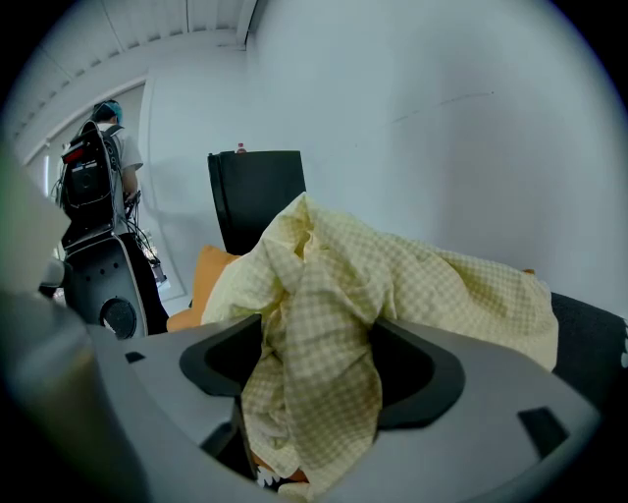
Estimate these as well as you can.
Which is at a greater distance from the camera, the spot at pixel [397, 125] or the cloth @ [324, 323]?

The spot at pixel [397, 125].

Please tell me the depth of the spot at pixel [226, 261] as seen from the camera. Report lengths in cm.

22.2 cm.

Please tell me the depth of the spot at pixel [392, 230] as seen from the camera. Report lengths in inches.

12.9 in.

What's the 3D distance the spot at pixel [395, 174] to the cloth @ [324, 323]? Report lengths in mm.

323 mm.

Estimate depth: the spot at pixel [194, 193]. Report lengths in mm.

883 mm.

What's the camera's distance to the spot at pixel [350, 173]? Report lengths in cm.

38.7 cm.

